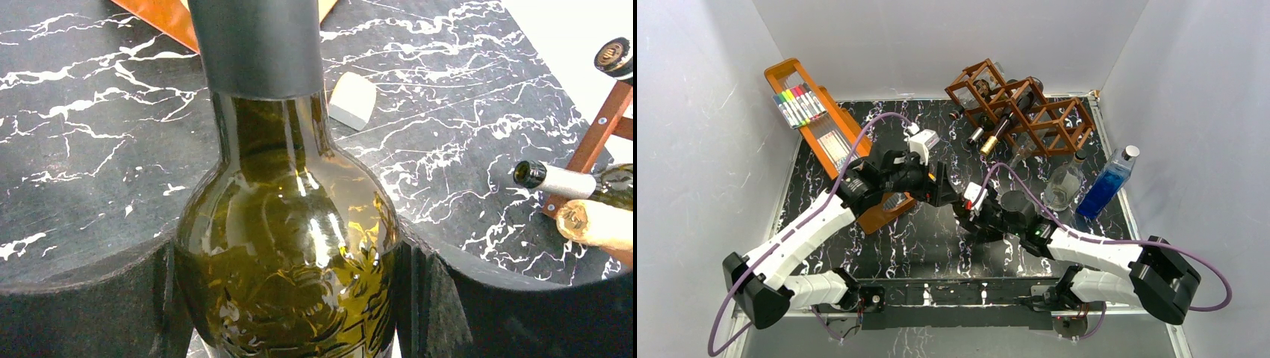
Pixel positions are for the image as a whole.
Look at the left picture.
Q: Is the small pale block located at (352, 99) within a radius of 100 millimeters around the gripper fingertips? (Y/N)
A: N
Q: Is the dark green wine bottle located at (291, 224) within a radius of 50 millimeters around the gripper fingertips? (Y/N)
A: N
